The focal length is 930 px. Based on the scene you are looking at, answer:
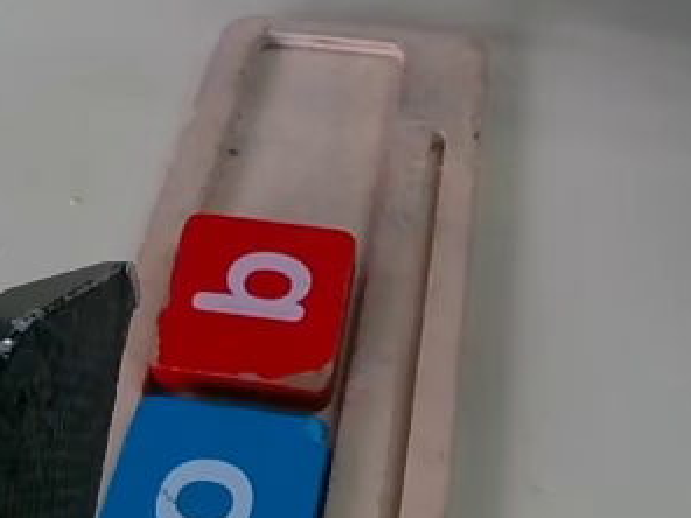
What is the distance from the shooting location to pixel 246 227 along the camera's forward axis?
16.6cm

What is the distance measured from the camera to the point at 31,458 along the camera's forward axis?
75mm

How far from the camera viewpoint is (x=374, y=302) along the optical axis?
0.535 feet

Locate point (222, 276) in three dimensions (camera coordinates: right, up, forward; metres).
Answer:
(-0.021, -0.003, 0.160)

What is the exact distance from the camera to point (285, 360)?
152 millimetres

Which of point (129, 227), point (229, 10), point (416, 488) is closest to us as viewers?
point (416, 488)

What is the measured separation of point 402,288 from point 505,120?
0.05 m

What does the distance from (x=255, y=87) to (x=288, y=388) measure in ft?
0.24

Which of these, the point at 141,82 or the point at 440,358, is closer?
the point at 440,358

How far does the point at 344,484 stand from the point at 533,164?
0.256ft

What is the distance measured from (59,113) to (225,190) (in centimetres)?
4.0

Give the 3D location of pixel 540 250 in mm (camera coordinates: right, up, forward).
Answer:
(36, 2, 171)

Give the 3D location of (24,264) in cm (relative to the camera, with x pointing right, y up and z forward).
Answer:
(-5.7, -0.1, 16.6)

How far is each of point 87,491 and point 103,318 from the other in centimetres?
1.6

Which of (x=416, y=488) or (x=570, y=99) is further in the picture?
(x=570, y=99)

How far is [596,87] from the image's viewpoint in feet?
0.65

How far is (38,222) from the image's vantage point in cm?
17.1

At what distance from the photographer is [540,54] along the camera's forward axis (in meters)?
0.20

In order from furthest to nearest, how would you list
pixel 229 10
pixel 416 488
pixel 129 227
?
1. pixel 229 10
2. pixel 129 227
3. pixel 416 488

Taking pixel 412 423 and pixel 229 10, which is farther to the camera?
pixel 229 10

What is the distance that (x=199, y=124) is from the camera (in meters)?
0.18

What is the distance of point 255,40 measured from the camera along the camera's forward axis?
7.90 inches
